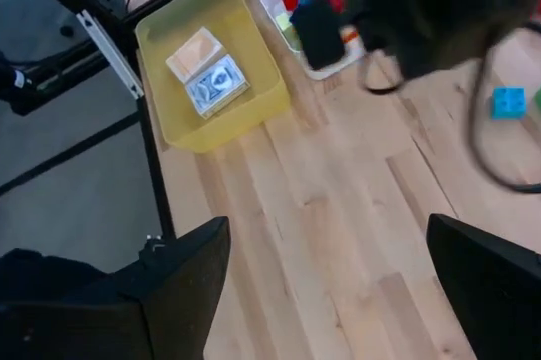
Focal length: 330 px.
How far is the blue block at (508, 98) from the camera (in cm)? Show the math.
Real size ~ 3.7 cm
Endpoints: (508, 87), (508, 118)
Size in the image = 118 - 87 = 31 px
Depth = focal length * real size / size in the image = 330 * 3.7 / 31 = 39.4 cm
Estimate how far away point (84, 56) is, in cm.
64.5
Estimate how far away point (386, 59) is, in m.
0.47
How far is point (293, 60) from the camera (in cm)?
51.2
